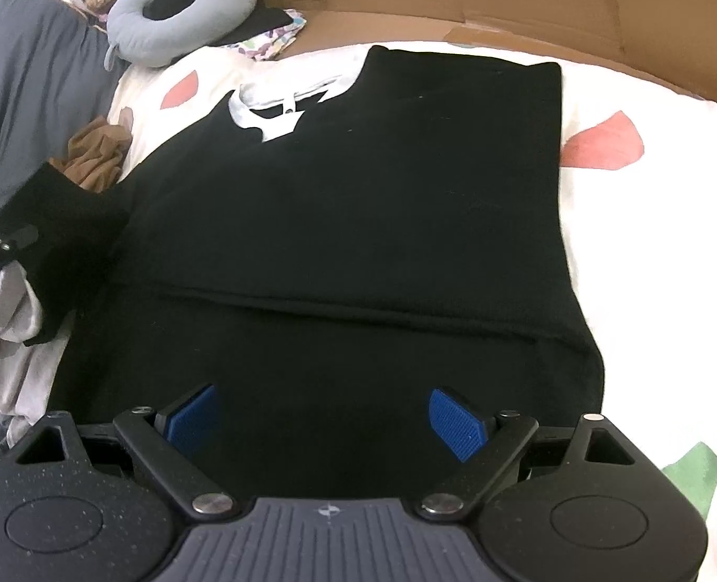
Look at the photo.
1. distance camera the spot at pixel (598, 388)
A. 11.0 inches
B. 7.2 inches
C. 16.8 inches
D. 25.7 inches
B
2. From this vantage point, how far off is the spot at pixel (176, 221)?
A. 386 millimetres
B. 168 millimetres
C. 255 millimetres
A
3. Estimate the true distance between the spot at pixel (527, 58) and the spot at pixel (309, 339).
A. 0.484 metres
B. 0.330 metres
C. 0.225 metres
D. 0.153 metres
B
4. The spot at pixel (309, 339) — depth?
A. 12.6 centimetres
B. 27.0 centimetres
B
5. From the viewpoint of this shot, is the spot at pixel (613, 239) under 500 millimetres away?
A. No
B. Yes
B
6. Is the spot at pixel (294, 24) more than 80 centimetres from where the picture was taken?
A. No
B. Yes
A
